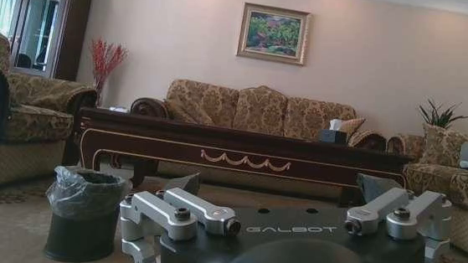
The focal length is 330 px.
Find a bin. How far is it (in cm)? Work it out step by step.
Pixel: (84, 212)
Opposite edges: (70, 261), (92, 170)
Apparent size = √((92 - 70)² + (261 - 170)²) = 94 px
True size ≈ 32.5 cm
Distance from the camera = focal length · true size / apparent size = 330 · 32.5 / 94 = 114.1 cm
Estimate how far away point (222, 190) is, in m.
2.644
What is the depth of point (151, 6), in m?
3.797
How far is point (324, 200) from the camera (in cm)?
260.5
